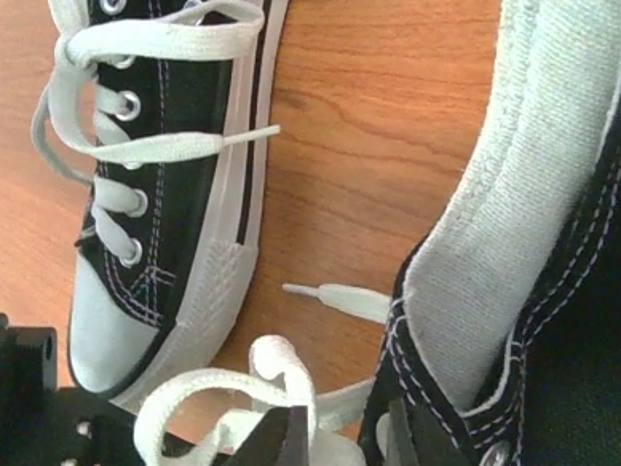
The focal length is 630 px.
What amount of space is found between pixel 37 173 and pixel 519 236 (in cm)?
34.4

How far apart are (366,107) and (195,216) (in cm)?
6.6

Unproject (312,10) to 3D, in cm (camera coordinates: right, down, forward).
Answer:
(0.1, -7.4, 20.6)

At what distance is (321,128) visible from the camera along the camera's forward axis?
7.97 inches

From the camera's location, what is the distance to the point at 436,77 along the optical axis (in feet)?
0.557

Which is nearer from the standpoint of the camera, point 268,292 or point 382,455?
point 382,455

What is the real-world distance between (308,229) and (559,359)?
0.350 feet

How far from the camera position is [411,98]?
0.176 metres

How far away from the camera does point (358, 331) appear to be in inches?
7.48

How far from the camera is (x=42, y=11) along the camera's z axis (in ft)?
1.257

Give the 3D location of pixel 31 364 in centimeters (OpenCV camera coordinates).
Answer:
(-8.2, 3.8, 18.7)

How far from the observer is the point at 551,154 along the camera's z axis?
9.9 cm

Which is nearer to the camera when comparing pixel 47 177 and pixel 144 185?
pixel 144 185

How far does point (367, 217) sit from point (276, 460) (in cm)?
12.1

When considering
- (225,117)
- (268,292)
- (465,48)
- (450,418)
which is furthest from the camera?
(268,292)

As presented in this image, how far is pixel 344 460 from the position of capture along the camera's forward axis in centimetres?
9.0

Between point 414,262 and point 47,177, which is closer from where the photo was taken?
point 414,262

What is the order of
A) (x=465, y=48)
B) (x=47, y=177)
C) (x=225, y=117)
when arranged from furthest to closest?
(x=47, y=177) > (x=225, y=117) > (x=465, y=48)

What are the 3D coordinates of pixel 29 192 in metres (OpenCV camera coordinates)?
(-0.173, -0.025, 0.392)

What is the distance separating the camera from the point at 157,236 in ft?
0.691

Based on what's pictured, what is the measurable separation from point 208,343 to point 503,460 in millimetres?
131

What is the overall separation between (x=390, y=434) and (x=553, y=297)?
4.8 cm

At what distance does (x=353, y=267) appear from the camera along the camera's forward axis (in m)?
0.192
